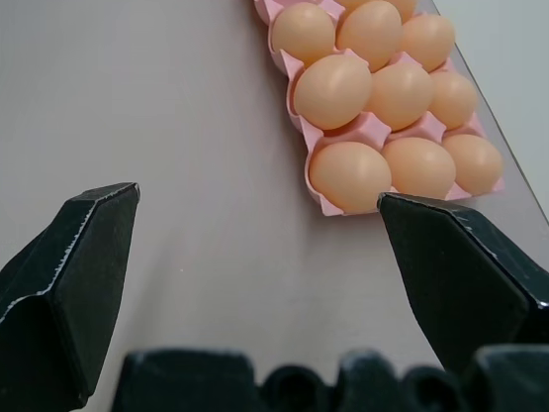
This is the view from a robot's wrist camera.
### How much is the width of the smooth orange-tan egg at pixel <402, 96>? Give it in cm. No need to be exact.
4 cm.

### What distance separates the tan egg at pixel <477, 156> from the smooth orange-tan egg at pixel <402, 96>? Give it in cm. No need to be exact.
6 cm.

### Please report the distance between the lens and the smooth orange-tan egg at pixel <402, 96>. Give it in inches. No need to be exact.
9 in.

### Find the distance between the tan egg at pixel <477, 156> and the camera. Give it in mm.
231 mm.

